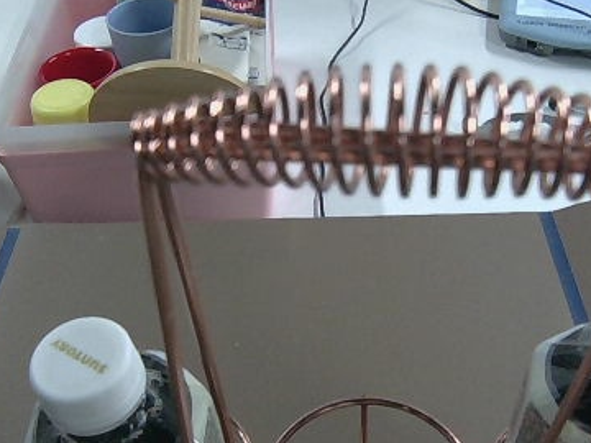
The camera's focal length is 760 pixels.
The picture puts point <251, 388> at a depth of 46.9 centimeters.
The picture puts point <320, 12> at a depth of 102.0 centimeters.
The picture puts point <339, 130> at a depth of 12.2 centimeters.
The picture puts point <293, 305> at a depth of 51.6 centimeters.
